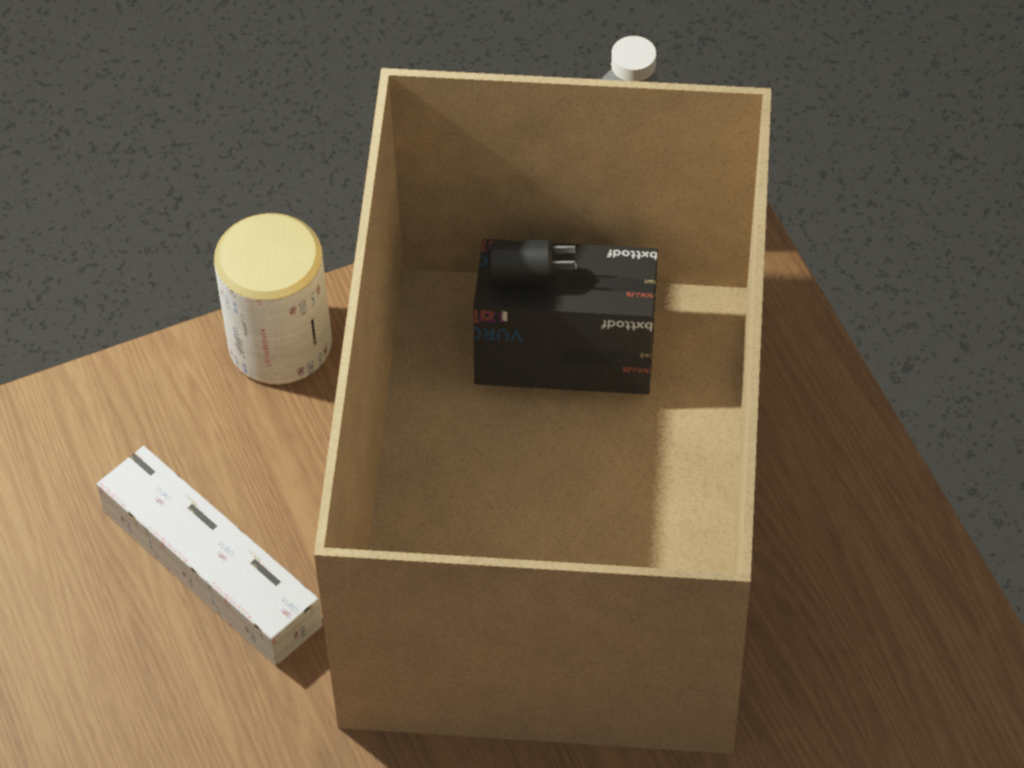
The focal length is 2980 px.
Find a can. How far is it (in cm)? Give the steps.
Location: (273, 298)
Endpoints: (263, 214), (282, 383)
Size in the image = √((282 − 263)² + (383 − 214)²) = 170 px
Actual size ≈ 12.6 cm
Distance from the camera = focal length × actual size / size in the image = 2980 × 12.6 / 170 = 220.9 cm
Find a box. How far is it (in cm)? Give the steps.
Location: (570, 323)
Endpoints: (473, 311), (654, 321)
Size in the image = √((654 − 473)² + (321 − 311)²) = 181 px
Actual size ≈ 12.5 cm
Distance from the camera = focal length × actual size / size in the image = 2980 × 12.5 / 181 = 205.8 cm
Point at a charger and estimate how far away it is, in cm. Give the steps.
Location: (526, 262)
Endpoints: (488, 262), (574, 262)
Size in the image = 574 − 488 = 86 px
Actual size ≈ 5.9 cm
Distance from the camera = focal length × actual size / size in the image = 2980 × 5.9 / 86 = 204.4 cm
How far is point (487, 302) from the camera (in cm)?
204.1
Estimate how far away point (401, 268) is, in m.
2.150
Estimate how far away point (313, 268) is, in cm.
203.6
